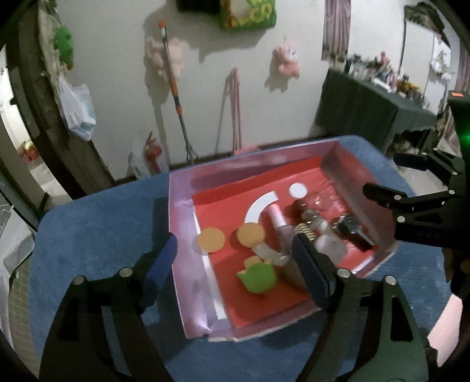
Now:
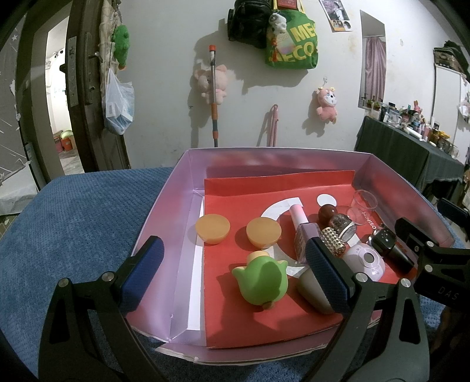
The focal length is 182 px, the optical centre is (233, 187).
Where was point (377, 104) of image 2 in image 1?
[341, 57]
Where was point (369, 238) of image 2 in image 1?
[336, 224]
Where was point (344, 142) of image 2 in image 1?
[308, 93]
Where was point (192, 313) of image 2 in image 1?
[217, 308]
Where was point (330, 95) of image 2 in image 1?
[292, 52]
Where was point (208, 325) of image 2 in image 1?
[231, 313]
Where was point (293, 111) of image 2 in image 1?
[254, 72]
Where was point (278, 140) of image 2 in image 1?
[242, 103]
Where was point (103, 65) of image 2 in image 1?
[52, 77]
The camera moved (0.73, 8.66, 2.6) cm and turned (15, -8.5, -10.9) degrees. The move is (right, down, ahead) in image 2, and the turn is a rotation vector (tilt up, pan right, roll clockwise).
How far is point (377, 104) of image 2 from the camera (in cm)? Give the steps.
Same point in image 1: (341, 57)
Lens distortion: too large to triangulate
Depth ~ 96.0 cm
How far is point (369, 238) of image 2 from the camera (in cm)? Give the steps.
Same point in image 1: (336, 224)
Lens distortion: too large to triangulate
Depth ~ 17.1 cm
